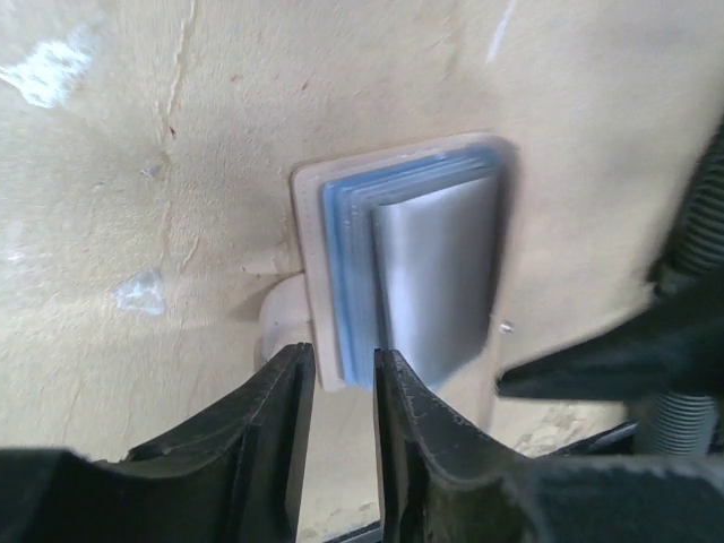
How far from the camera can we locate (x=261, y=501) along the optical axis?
80 millimetres

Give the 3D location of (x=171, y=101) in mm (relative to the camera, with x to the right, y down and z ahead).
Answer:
(-55, -49, 141)

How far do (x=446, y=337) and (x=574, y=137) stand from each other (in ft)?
0.355

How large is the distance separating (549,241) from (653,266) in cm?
9.8

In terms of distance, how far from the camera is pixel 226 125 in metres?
0.151

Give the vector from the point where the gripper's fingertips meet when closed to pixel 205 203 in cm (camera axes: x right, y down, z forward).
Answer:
(-4.5, -4.7, 1.1)

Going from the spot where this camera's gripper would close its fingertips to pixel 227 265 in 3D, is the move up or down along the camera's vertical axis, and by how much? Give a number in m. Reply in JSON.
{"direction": "up", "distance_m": 0.027}

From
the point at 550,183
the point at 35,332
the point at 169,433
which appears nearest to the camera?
the point at 169,433

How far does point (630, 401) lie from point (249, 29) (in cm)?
18.0

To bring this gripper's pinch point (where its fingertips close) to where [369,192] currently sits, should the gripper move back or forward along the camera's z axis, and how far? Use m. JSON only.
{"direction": "forward", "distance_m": 0.028}

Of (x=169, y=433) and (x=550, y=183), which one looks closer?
(x=169, y=433)

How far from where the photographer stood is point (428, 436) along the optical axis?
0.078 meters

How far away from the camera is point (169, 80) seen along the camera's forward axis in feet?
0.455

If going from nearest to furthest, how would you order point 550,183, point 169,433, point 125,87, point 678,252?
point 169,433
point 125,87
point 550,183
point 678,252

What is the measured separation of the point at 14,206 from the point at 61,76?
0.128 ft

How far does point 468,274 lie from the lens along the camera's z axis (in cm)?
22.5

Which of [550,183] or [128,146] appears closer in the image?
[128,146]

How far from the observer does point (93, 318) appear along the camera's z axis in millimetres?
161

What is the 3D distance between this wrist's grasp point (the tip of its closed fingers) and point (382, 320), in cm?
6.4

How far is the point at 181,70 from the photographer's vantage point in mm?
139

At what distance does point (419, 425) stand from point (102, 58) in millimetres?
123

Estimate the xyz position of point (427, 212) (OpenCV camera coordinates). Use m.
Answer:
(0.026, -0.024, 0.194)

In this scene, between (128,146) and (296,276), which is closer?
(128,146)

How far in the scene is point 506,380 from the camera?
177 millimetres

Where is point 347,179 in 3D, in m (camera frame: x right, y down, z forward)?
(-0.005, -0.032, 0.172)

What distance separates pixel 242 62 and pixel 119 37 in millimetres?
33

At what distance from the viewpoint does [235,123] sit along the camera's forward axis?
15.2 centimetres
